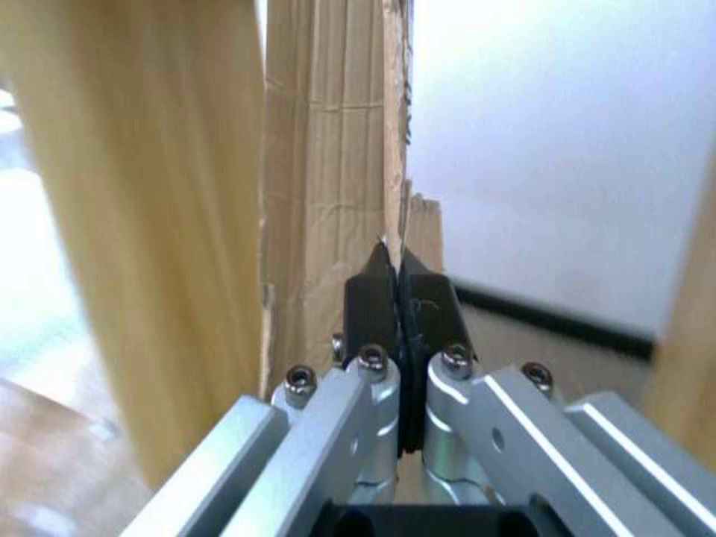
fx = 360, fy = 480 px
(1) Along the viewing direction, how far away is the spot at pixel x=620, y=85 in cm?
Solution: 60.5 centimeters
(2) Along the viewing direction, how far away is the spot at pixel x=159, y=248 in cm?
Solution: 57.4 centimeters
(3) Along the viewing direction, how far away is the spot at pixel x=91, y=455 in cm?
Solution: 65.8 centimeters
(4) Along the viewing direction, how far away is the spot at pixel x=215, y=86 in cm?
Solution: 61.3 centimeters
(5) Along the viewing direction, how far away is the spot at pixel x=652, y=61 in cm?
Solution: 57.5 centimeters
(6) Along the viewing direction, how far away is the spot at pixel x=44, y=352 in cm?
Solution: 89.4 centimeters
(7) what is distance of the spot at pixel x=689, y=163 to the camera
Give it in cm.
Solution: 58.5 centimeters
